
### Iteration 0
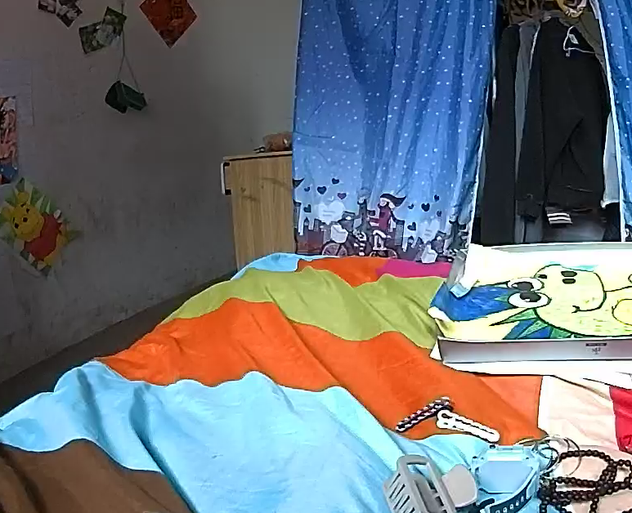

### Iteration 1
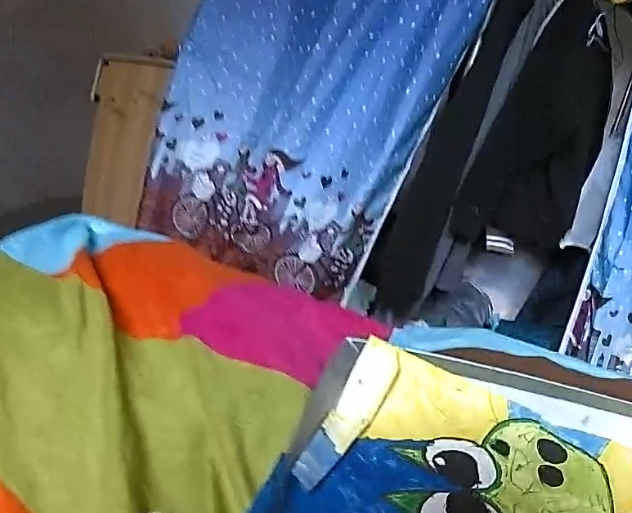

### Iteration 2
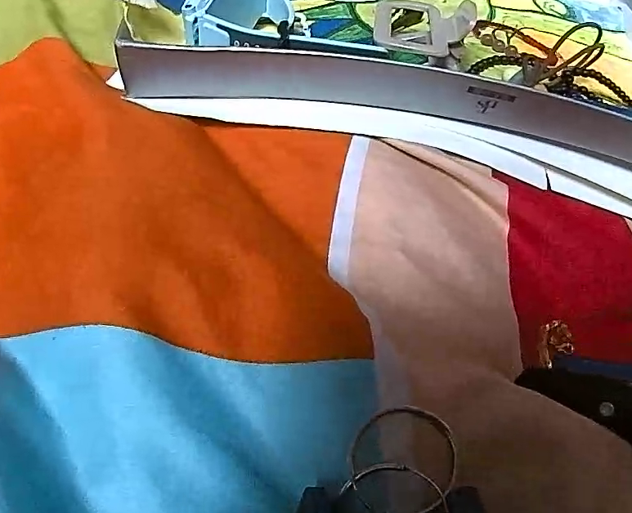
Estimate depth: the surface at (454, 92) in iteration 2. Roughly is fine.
The depth is 23 centimeters.
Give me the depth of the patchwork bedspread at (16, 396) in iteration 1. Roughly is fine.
Roughly 30 centimeters from the viewpoint.
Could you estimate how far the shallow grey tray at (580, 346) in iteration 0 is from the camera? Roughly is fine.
It's 48 centimeters away.
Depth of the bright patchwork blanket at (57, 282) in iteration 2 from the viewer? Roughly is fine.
14 centimeters from the camera.
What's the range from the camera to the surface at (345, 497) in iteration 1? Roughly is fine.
27 centimeters.
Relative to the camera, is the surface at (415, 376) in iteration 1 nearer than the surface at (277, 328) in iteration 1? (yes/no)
yes
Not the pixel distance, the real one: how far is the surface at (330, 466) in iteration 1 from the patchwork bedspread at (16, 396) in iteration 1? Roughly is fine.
Estimated: 22 centimeters.
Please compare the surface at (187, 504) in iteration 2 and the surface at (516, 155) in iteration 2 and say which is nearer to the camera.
The nearer one is the surface at (187, 504) in iteration 2.
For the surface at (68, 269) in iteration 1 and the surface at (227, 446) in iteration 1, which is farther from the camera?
The surface at (68, 269) in iteration 1 is the more distant one.
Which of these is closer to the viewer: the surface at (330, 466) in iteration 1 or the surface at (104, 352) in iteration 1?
Looks like the surface at (330, 466) in iteration 1.
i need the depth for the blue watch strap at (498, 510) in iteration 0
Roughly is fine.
Depth: 30 centimeters.
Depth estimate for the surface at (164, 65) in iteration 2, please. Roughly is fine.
The camera is 22 centimeters from the surface at (164, 65) in iteration 2.
